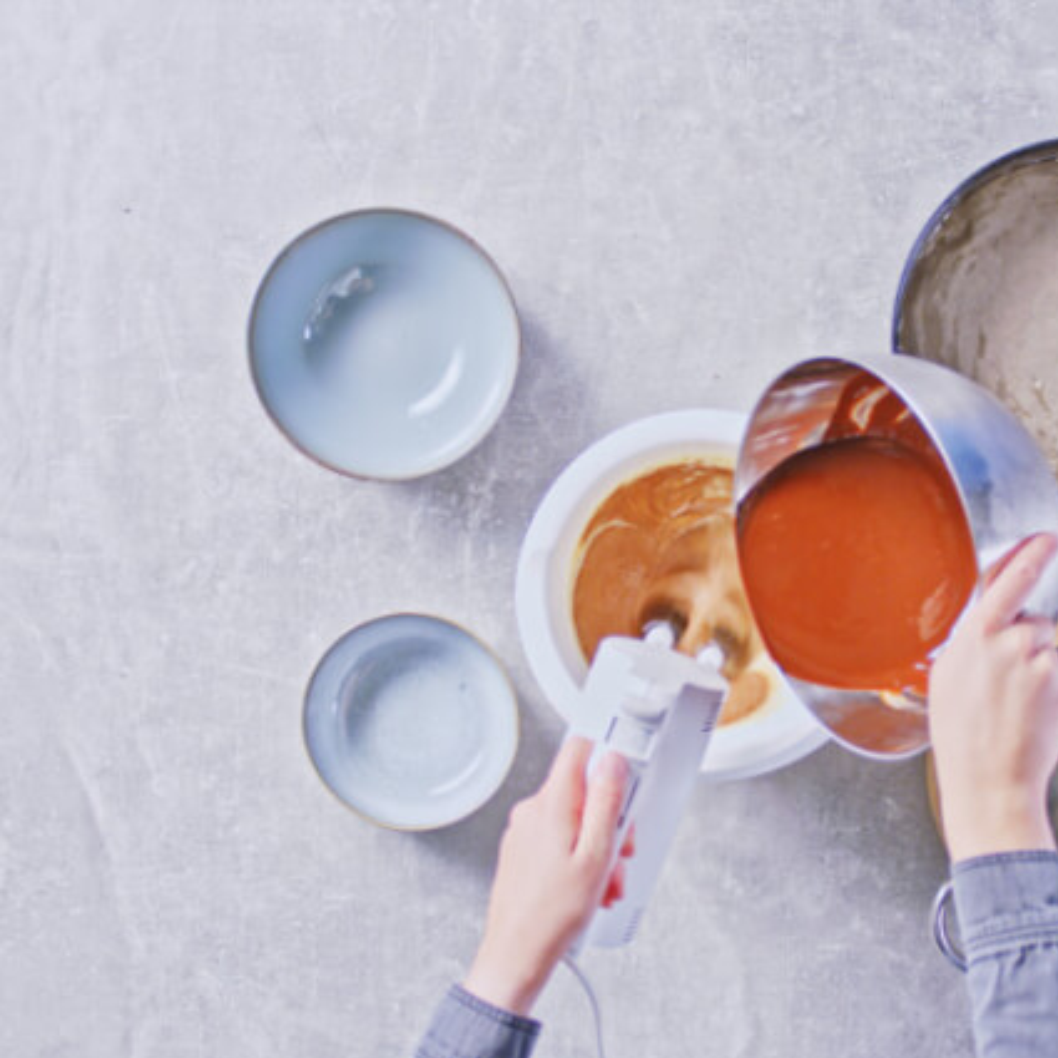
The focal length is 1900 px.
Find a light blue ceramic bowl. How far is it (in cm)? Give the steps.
Position in the image: (384, 344)
Edges: (272, 267), (496, 419)
Apparent span = √((496 - 272)² + (419 - 267)²) = 271 px
True span ≈ 18.2 cm
Distance from the camera = focal length · true span / apparent span = 1900 · 18.2 / 271 = 127.6 cm
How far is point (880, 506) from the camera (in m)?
1.084
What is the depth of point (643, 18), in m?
1.297
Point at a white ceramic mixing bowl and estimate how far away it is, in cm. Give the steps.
Position in the image: (558, 573)
Edges: (578, 456), (733, 777)
Apparent span = √((733 - 578)² + (777 - 456)²) = 356 px
True span ≈ 22.5 cm
Distance from the camera = focal length · true span / apparent span = 1900 · 22.5 / 356 = 120.1 cm
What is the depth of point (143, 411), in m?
1.314
